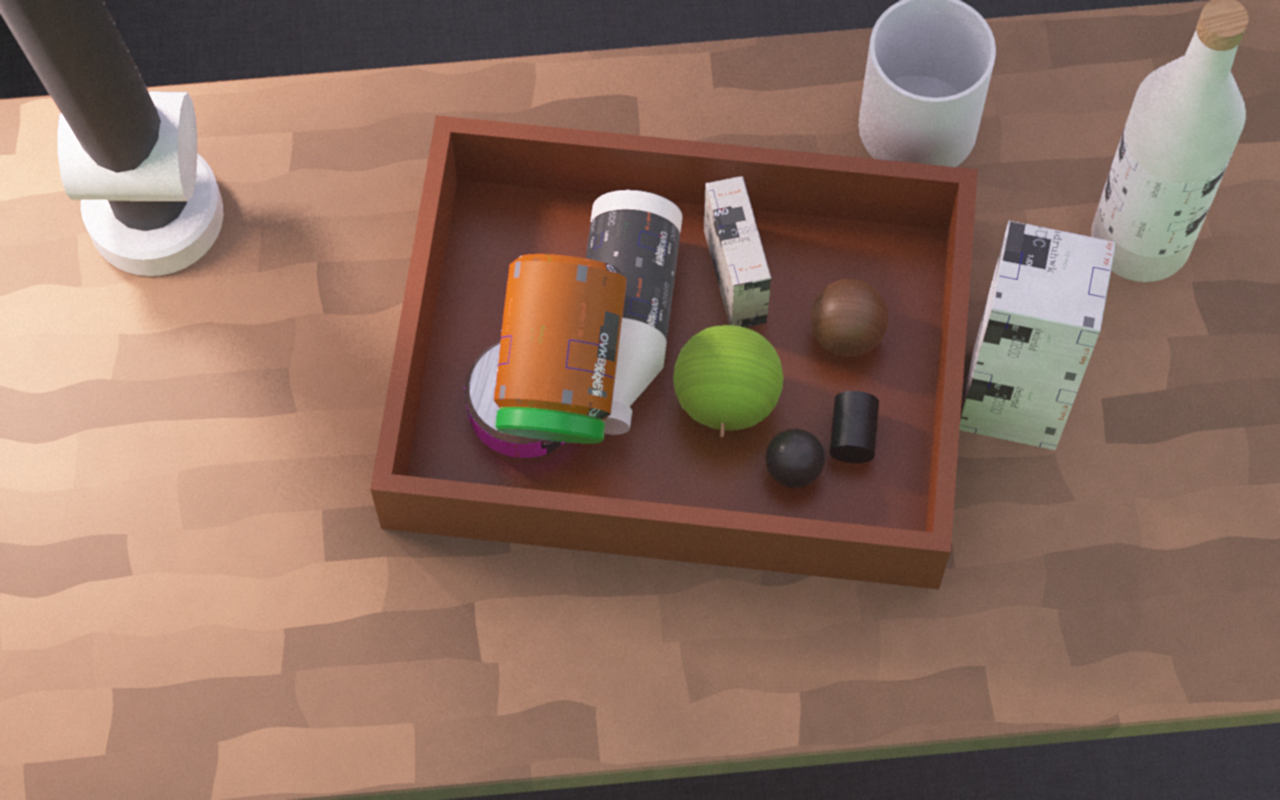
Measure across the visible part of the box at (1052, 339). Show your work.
True size ~ 7.6 cm
Edge pixels: (981, 324), (1093, 348)
Size in the image = sqrt((1093 - 981)**2 + (348 - 324)**2) = 115 px
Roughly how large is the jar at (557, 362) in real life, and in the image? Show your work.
True size ~ 12.6 cm
Edge pixels: (548, 439), (570, 256)
Size in the image = sqrt((570 - 548)**2 + (439 - 256)**2) = 184 px
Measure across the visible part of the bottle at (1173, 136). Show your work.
True size ~ 7.4 cm
Edge pixels: (1127, 120), (1230, 156)
Size in the image = sqrt((1230 - 1127)**2 + (156 - 120)**2) = 109 px
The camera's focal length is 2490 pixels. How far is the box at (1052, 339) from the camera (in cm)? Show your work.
Distance from the camera = focal length * true size / size in the image = 2490 * 7.6 / 115 = 164.6 cm
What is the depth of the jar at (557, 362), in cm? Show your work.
Distance from the camera = focal length * true size / size in the image = 2490 * 12.6 / 184 = 170.5 cm
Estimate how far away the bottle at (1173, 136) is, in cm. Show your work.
Distance from the camera = focal length * true size / size in the image = 2490 * 7.4 / 109 = 169.0 cm
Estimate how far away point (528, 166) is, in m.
1.868
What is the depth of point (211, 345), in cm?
184.7
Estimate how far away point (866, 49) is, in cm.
195.0
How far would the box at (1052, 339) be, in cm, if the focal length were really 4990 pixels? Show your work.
Distance from the camera = focal length * true size / size in the image = 4990 * 7.6 / 115 = 329.8 cm
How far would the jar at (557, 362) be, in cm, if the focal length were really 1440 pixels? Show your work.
Distance from the camera = focal length * true size / size in the image = 1440 * 12.6 / 184 = 98.6 cm
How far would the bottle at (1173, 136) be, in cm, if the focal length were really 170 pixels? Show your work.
Distance from the camera = focal length * true size / size in the image = 170 * 7.4 / 109 = 11.5 cm
